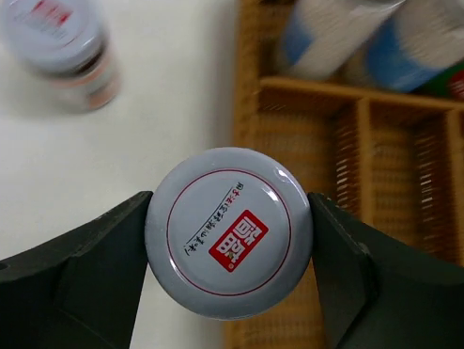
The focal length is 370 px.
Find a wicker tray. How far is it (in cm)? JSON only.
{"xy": [443, 174], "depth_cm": 31.3}
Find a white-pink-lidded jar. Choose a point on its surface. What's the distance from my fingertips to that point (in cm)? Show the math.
Where the fingertips would meet: at (230, 201), depth ~ 14.9 cm
White-pink-lidded jar: at (52, 25), depth ~ 23.1 cm
Forward = object depth - fingertip depth = 23.1 - 14.9 = 8.2 cm
Right of the fingertips ~ -11.6 cm
Down from the fingertips ~ -10.2 cm
Total distance = sqrt(forward**2 + right**2 + down**2) = sqrt(8.2**2 + (-11.6)**2 + (-10.2)**2) = 17.5 cm
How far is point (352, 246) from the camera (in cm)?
8.7
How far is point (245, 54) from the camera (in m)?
0.287
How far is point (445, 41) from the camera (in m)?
0.240
